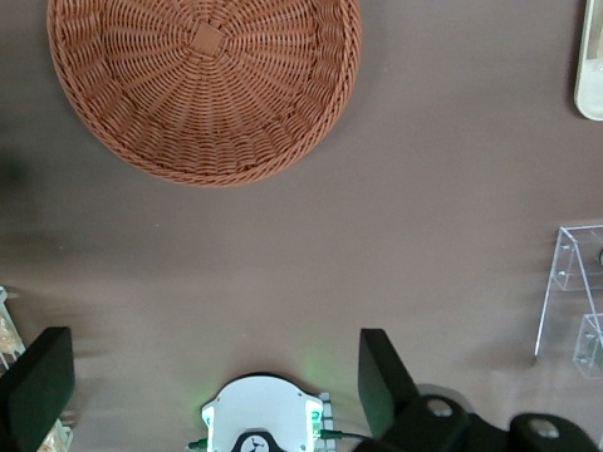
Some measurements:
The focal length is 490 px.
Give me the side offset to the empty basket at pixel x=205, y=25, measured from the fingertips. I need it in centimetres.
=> left: 3.6 cm
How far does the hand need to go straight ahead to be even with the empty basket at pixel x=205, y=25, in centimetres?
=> 35.1 cm
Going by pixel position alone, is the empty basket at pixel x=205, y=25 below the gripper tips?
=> no
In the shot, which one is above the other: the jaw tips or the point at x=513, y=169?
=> the point at x=513, y=169
